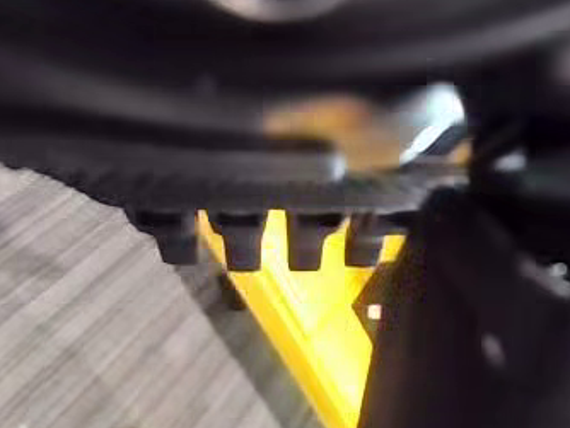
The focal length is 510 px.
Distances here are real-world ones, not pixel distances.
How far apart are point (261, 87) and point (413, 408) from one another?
0.035m

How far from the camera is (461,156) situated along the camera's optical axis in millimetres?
59

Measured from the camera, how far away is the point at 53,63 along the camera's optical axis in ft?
0.155

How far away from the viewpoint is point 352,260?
0.160 meters

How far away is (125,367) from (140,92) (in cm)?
72.5

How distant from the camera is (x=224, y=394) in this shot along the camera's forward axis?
0.821 metres

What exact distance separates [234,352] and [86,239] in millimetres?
314

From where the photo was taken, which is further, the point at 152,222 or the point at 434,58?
the point at 152,222

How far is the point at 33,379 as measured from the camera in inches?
24.11

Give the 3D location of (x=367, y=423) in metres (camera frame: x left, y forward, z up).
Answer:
(-0.011, 0.063, -0.027)

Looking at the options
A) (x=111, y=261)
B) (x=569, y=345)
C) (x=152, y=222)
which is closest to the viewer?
(x=569, y=345)

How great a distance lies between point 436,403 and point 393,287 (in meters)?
0.017

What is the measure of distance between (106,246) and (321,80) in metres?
0.718

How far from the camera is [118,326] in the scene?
707mm

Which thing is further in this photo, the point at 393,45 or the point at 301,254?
the point at 301,254

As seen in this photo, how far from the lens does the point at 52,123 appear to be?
0.170ft

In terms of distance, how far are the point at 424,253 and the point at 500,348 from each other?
0.016 metres

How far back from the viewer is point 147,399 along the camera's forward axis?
71.7 centimetres

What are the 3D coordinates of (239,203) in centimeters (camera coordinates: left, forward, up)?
(0.7, 7.5, 0.1)

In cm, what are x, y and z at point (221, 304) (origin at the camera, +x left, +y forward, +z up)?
(10.9, 84.6, -15.3)

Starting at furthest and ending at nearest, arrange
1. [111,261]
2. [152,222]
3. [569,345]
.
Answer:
1. [111,261]
2. [152,222]
3. [569,345]

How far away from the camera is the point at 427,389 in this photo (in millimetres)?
49

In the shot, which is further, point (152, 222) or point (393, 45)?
point (152, 222)
